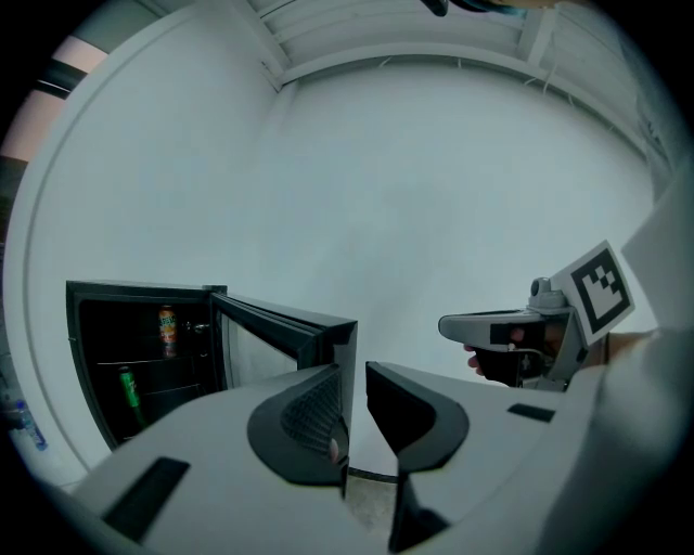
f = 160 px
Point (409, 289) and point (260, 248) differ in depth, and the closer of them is point (409, 289).
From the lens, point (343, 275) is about 654 millimeters away.
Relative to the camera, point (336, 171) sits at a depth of 692 millimeters.
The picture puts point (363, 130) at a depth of 675 millimeters.
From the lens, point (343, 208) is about 673 millimeters away.
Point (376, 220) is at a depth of 634 millimeters.
